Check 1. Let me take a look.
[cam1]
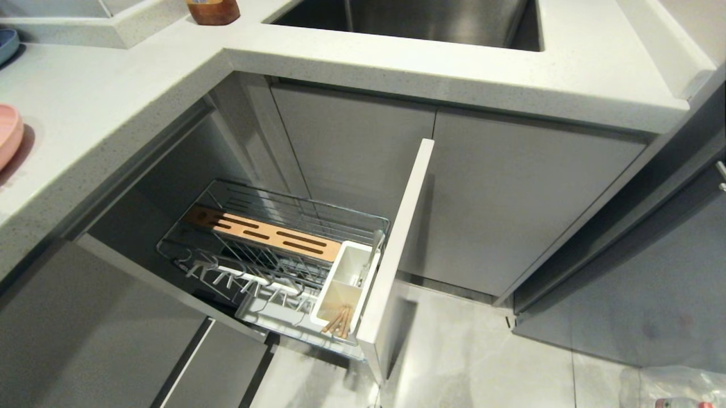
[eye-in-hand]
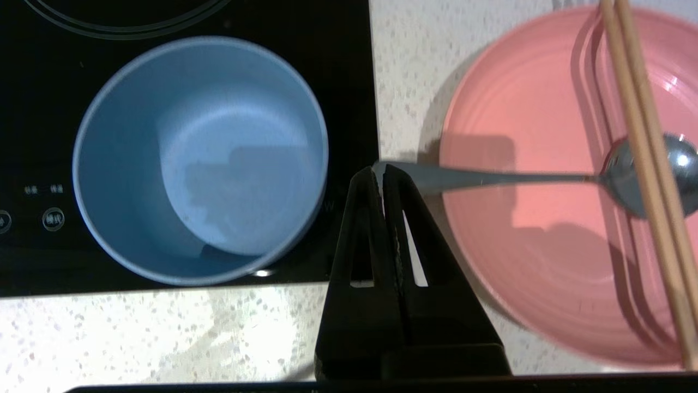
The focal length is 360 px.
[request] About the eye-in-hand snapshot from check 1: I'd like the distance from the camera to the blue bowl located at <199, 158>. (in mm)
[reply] about 220 millimeters
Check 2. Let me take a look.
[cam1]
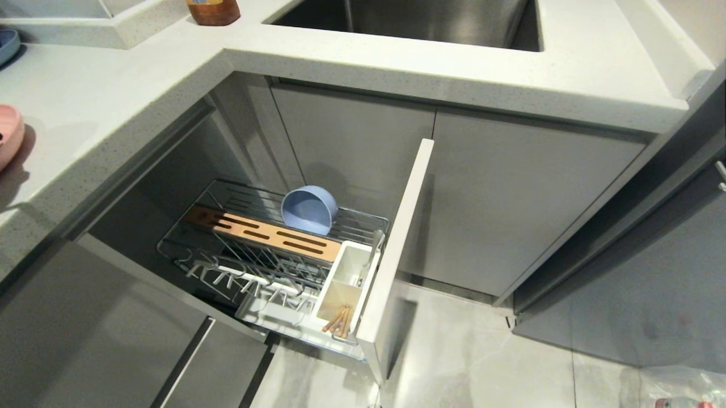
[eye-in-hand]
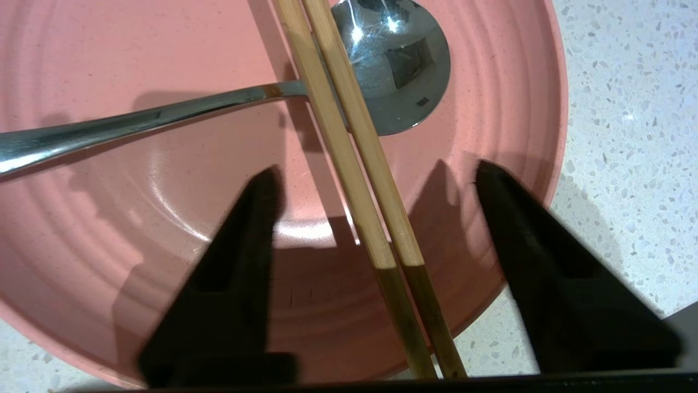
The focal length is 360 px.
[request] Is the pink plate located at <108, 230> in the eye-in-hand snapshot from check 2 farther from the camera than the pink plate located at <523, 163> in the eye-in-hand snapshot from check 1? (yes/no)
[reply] no
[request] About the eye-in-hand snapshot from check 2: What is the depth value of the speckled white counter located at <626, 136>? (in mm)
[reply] about 160 millimeters
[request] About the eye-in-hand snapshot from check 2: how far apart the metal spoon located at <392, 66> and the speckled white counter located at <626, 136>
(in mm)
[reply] about 118 millimeters
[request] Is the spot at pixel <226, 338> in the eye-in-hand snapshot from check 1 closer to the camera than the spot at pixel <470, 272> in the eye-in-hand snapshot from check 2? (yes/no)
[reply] no
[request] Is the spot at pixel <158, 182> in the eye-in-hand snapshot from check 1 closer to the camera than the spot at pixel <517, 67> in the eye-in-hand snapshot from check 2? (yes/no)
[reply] no
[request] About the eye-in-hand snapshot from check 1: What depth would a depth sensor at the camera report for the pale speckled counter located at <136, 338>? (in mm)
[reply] about 216 millimeters
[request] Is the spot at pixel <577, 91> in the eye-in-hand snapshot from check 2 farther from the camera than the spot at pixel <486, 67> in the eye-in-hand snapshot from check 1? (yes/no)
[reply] no
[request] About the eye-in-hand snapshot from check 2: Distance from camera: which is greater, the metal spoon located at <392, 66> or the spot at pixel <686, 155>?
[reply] the spot at pixel <686, 155>
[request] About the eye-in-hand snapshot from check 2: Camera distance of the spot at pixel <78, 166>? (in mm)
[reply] about 123 millimeters
